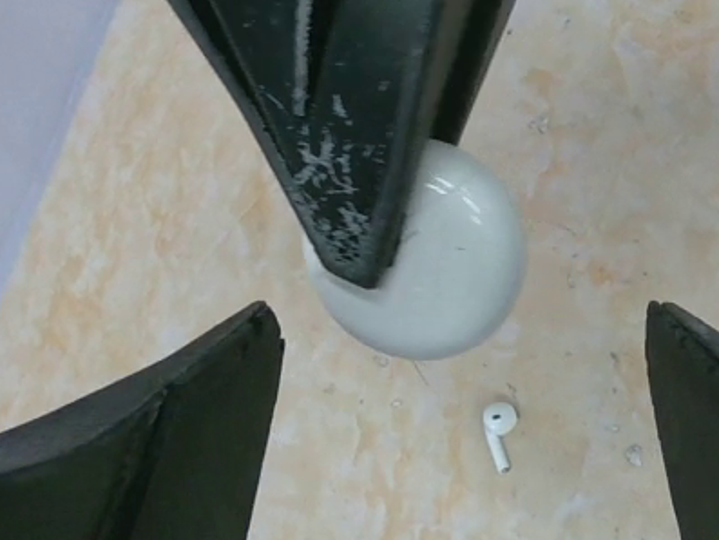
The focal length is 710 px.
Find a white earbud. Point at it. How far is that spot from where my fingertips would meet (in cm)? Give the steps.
Where the fingertips would meet: at (464, 322), depth ≈ 14.9 cm
White earbud: at (500, 419), depth ≈ 33.9 cm
Forward = object depth - fingertip depth = 33.9 - 14.9 = 19.0 cm
Right of the fingertips ≈ 1.8 cm
Down from the fingertips ≈ 7.1 cm
Total distance = √(forward² + right² + down²) = √(19.0² + 1.8² + 7.1²) = 20.4 cm
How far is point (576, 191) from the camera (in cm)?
35.6
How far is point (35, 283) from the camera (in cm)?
57.2
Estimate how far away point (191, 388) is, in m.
0.10
